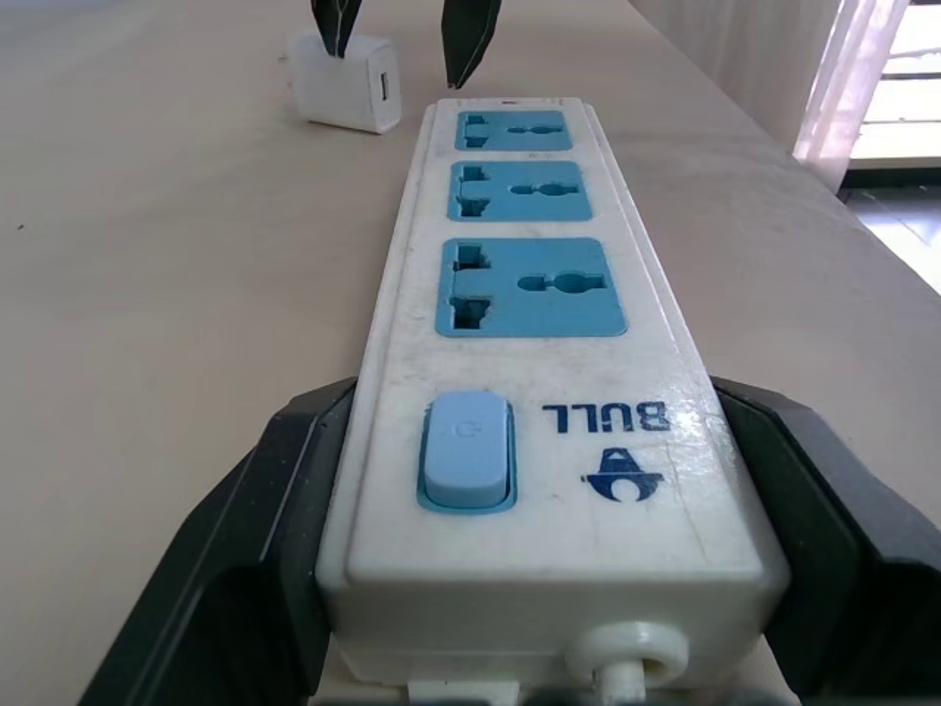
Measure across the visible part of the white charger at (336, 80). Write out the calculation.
True size: about 5.0 cm
Endpoints: (288, 74), (399, 88)
Apparent size = sqrt((399 - 288)^2 + (88 - 74)^2) = 112 px
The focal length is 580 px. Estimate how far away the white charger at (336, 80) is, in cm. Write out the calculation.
Depth = focal length * true size / apparent size = 580 * 5.0 / 112 = 25.9 cm
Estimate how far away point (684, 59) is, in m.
0.335
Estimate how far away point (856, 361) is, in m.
0.137
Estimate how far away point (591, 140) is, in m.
0.173
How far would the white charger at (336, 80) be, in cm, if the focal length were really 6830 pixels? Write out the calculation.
Depth = focal length * true size / apparent size = 6830 * 5.0 / 112 = 304.9 cm
